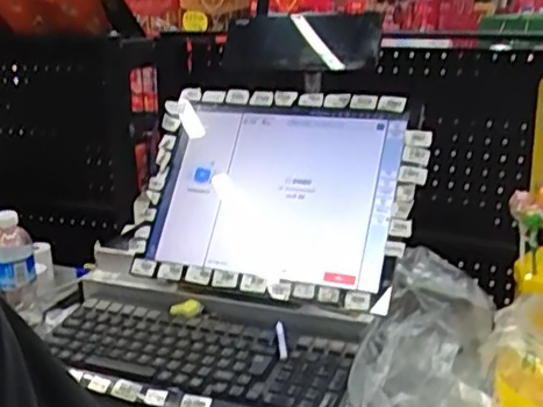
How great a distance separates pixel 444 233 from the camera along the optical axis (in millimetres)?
1192

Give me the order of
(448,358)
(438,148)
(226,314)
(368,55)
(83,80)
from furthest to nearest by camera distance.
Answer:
(83,80) → (438,148) → (368,55) → (226,314) → (448,358)

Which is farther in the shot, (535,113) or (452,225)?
(452,225)

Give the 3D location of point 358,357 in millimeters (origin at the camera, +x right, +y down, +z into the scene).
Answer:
(96, 170, 767)

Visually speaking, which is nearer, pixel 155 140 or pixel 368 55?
pixel 368 55

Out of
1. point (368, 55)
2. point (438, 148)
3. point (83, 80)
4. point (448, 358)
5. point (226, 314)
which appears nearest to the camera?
point (448, 358)

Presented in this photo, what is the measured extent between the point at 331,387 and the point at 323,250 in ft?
0.553

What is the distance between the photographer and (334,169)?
87.2 centimetres

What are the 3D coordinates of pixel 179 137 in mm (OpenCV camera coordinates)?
(-125, -89, 941)

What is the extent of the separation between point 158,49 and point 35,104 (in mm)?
274

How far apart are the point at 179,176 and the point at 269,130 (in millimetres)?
141

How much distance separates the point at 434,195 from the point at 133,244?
0.525 m

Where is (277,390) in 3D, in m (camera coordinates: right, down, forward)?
(0.006, 0.194, 0.720)

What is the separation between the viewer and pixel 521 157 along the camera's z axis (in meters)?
1.049

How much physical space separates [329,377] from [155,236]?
1.023 ft

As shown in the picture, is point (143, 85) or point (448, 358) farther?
point (143, 85)

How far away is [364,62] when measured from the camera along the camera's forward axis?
96.4 centimetres

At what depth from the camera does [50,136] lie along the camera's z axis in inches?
54.13

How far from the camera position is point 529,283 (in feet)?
2.471

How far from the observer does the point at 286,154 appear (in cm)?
90.8

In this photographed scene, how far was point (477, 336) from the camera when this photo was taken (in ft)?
2.612

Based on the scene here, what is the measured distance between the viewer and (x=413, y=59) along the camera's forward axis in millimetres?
1158

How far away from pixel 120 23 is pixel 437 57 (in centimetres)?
59.5
